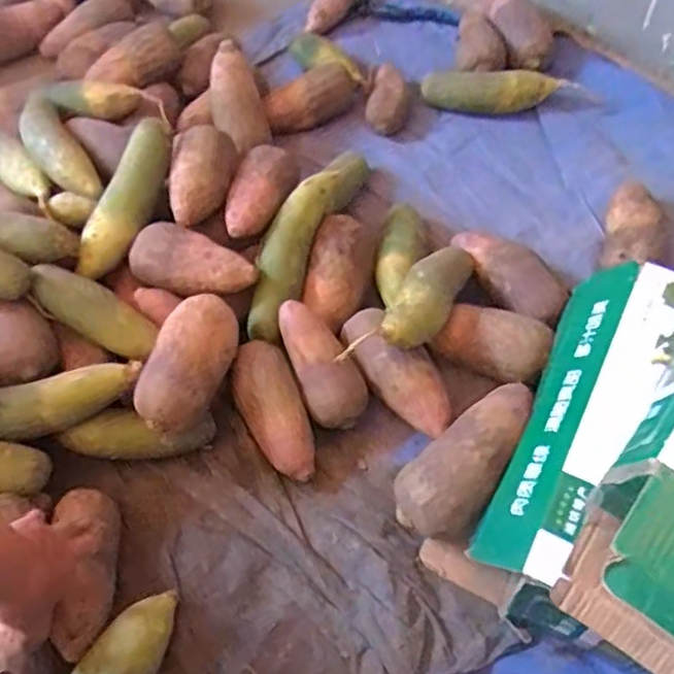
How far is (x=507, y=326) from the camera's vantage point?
725mm

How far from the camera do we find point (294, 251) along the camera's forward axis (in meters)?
0.783

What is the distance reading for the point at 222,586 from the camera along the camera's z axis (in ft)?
2.237

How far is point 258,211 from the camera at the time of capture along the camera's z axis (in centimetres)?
78.7

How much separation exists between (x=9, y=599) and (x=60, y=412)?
22.6 cm

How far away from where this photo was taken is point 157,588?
2.205 ft

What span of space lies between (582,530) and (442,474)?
0.148 metres

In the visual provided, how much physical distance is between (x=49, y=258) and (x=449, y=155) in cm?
55.4

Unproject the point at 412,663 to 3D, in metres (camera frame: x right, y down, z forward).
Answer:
(0.070, 0.303, 0.628)

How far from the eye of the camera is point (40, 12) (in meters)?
1.085

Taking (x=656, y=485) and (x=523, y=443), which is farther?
(x=523, y=443)

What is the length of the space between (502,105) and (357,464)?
56.5 centimetres

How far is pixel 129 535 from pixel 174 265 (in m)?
0.294

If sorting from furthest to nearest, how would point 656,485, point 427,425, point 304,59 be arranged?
point 304,59
point 427,425
point 656,485

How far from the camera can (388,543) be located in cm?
69.4

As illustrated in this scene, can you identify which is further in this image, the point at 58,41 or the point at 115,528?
the point at 58,41

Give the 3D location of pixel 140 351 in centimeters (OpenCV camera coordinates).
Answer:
(-21.7, 1.7, 74.9)

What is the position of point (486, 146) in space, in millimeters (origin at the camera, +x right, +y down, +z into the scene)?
(215, -273, 972)

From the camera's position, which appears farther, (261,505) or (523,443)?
(261,505)

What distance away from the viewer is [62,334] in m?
0.740

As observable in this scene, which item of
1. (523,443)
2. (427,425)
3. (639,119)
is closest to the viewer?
(523,443)

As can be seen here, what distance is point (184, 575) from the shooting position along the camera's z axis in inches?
26.98

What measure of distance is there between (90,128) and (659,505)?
76.4 cm
